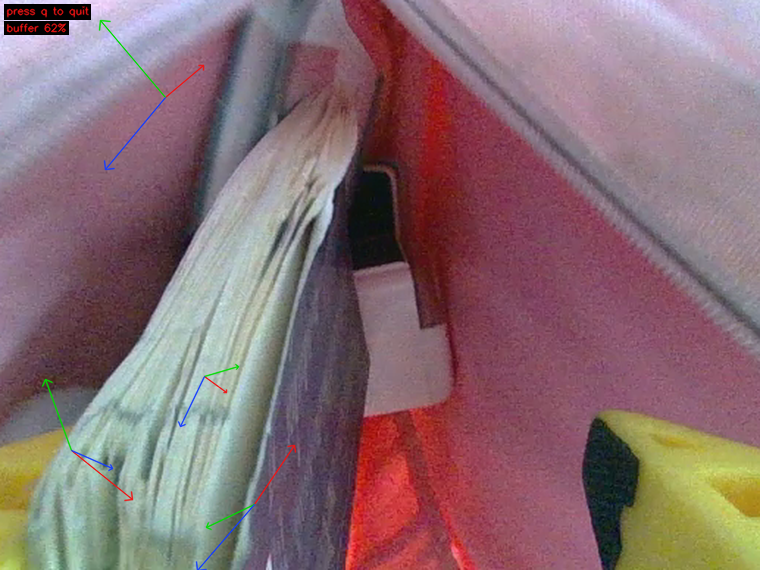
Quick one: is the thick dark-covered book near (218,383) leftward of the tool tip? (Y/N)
Y
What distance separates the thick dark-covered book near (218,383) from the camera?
7.2 cm
